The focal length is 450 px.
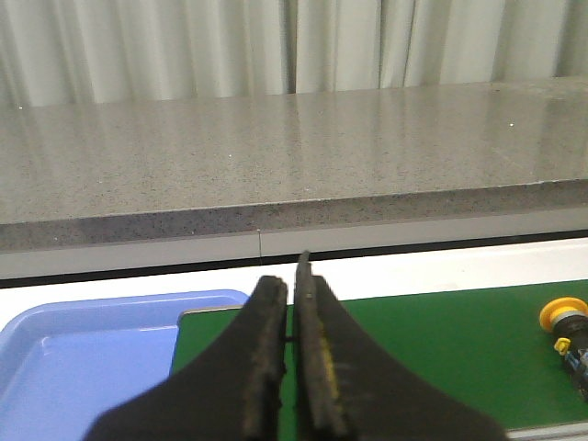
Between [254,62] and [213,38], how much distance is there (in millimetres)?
115

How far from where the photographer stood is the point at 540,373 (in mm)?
346

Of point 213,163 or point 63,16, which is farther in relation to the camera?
point 63,16

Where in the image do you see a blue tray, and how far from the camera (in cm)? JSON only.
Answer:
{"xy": [83, 358], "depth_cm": 47.5}

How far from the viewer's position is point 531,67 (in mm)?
1161

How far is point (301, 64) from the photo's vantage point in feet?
3.607

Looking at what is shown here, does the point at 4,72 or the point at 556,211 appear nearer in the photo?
the point at 556,211

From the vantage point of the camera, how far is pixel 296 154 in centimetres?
74.5

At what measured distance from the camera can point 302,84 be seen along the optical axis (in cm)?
112.2

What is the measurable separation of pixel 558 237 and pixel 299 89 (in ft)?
2.248

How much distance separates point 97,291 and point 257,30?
742 mm

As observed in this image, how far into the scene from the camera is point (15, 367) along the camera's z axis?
1.509ft

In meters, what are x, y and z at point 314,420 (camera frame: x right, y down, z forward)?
(0.003, 0.034, 0.069)

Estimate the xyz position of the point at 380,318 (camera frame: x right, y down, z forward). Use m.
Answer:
(0.078, 0.107, 0.410)

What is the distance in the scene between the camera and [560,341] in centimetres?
35.5

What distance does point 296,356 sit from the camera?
10.5cm

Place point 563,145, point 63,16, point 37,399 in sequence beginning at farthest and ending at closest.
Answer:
point 63,16
point 563,145
point 37,399

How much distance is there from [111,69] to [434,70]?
80.8 cm
